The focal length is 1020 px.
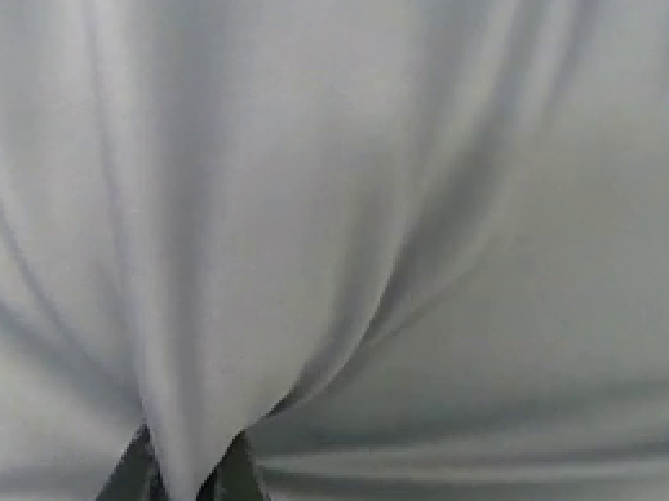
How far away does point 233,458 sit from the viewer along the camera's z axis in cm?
12.6

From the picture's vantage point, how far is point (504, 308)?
0.223m

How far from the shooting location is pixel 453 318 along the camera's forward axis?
0.727 ft

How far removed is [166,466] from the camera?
0.120 meters

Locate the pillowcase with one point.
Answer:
[272,86]
